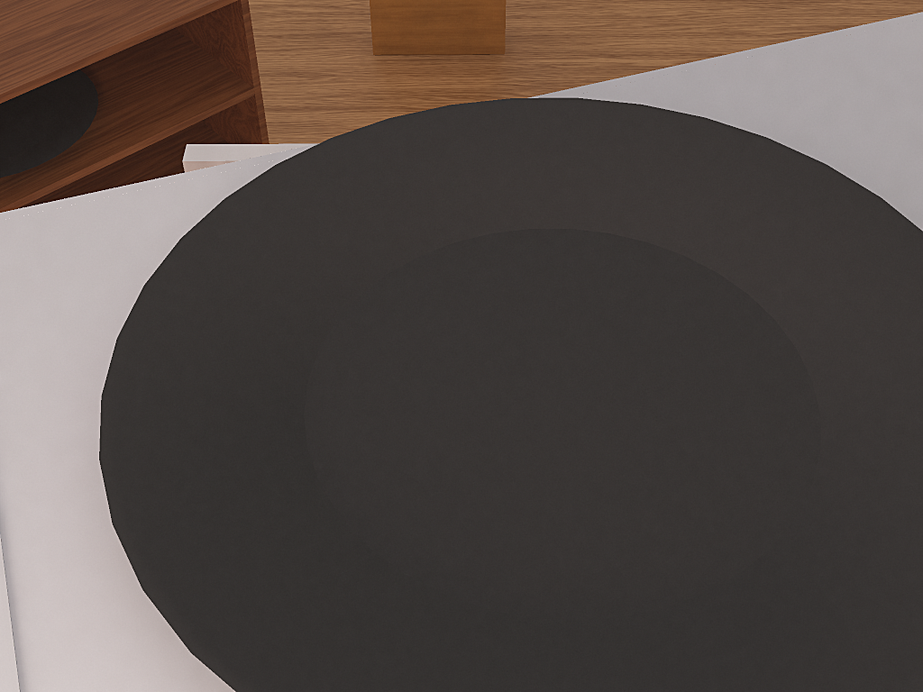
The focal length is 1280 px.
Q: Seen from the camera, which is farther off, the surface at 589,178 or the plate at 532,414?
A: Depth comparison of the surface at 589,178 and the plate at 532,414: the farther is the surface at 589,178.
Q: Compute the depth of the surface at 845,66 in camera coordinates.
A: The depth of the surface at 845,66 is 46.2 centimeters.
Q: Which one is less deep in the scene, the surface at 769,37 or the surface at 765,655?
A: Out of the surface at 769,37 and the surface at 765,655, closest to the camera is the surface at 765,655.
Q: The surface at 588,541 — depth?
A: From the viewpoint of this photo, the surface at 588,541 is 31.6 centimeters away.
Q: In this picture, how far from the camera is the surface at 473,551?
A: The distance from the camera to the surface at 473,551 is 31.4 centimeters.
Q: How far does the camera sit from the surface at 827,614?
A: The depth of the surface at 827,614 is 29.3 centimeters.
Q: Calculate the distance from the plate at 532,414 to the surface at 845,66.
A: The surface at 845,66 lies at a distance from the plate at 532,414 of about 20.6 centimeters.
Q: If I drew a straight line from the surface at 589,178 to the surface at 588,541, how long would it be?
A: The estimated distance from the surface at 588,541 to the surface at 589,178 is 13.4 centimeters.
